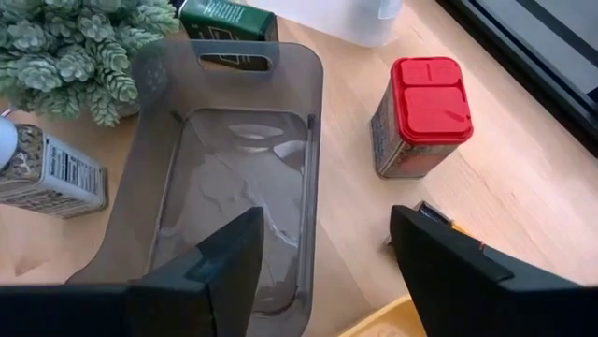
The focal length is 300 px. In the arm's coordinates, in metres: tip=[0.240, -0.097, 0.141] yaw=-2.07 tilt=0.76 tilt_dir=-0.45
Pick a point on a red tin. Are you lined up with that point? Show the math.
Red tin: pixel (422, 116)
Going straight down, the gripper lands at: (320, 264)
Error right in the picture ≈ 0.067 m
Error up in the picture ≈ 0.084 m
Picture right, in the arm's axes = (cos(yaw), sin(yaw)) = (cos(-2.07), sin(-2.07)) = (-0.479, -0.878)
Picture up, in the arm's axes = (-sin(yaw), cos(yaw)) = (0.878, -0.479)
Move = error right · picture right + error up · picture up = 0.067 · (-0.479, -0.878) + 0.084 · (0.878, -0.479) = (0.042, -0.099) m
New position = tip + move = (0.240, -0.097) + (0.042, -0.099) = (0.282, -0.196) m
Distance to move = √(0.042² + (-0.099)²) = 0.108 m
Lined up (within 0.02 m)? 0.108 ≥ 0.02, so no
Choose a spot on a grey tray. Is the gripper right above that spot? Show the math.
Grey tray: pixel (237, 187)
Going straight down, the gripper lands at: (320, 264)
Error right in the picture ≈ -0.073 m
Error up in the picture ≈ 0.064 m
Picture right, in the arm's axes = (cos(yaw), sin(yaw)) = (cos(-2.07), sin(-2.07)) = (-0.479, -0.878)
Picture up, in the arm's axes = (-sin(yaw), cos(yaw)) = (0.878, -0.479)
Move = error right · picture right + error up · picture up = -0.073 · (-0.479, -0.878) + 0.064 · (0.878, -0.479) = (0.091, 0.033) m
New position = tip + move = (0.240, -0.097) + (0.091, 0.033) = (0.331, -0.064) m
Distance to move = √(0.091² + 0.033²) = 0.097 m
Lined up (within 0.02 m)? 0.097 ≥ 0.02, so no
